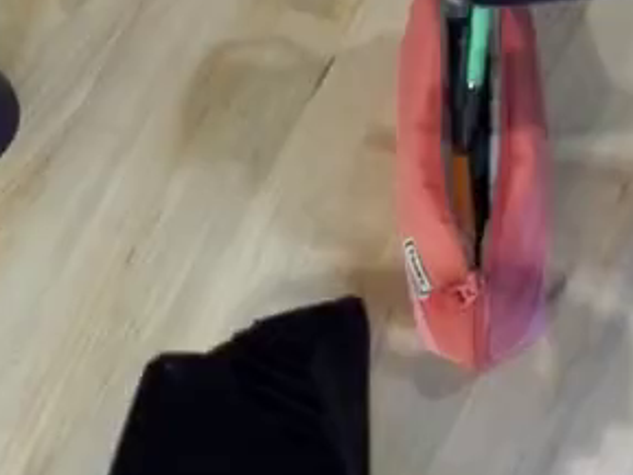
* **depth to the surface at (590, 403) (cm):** 48.8
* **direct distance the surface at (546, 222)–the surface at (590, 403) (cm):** 11.8
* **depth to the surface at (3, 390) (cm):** 53.3
